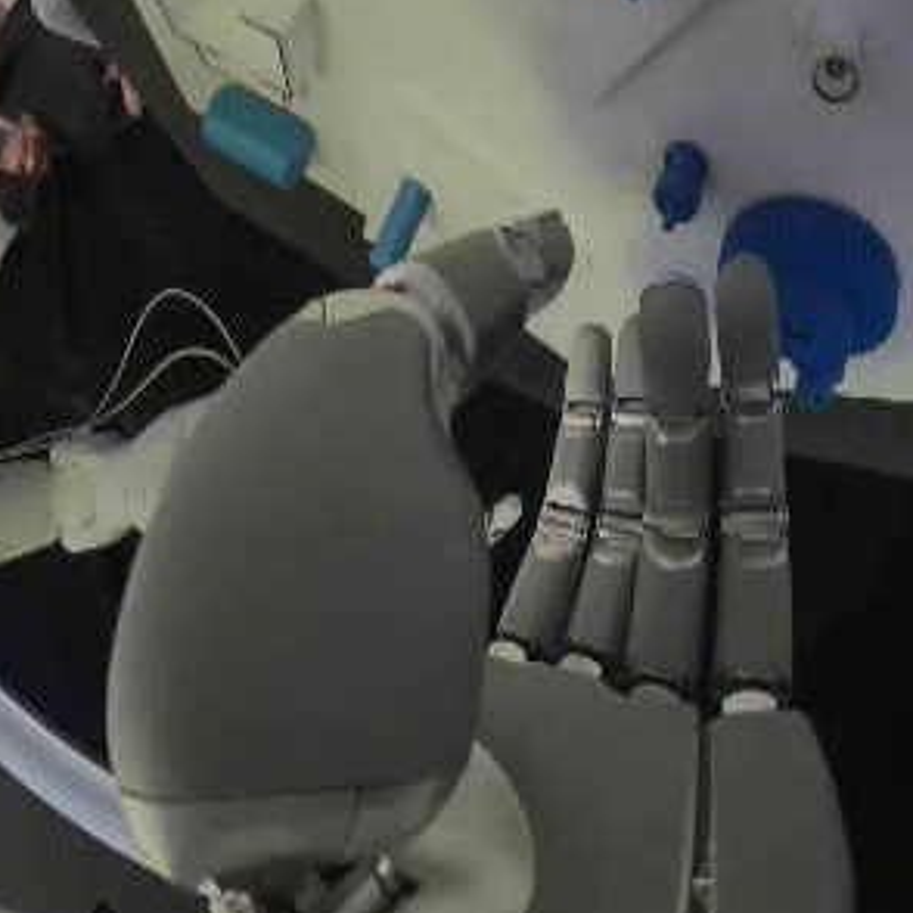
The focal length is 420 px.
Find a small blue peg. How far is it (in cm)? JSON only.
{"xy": [678, 181], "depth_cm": 10.0}
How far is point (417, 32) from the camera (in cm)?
10.8
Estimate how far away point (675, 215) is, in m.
0.103
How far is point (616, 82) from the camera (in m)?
0.093
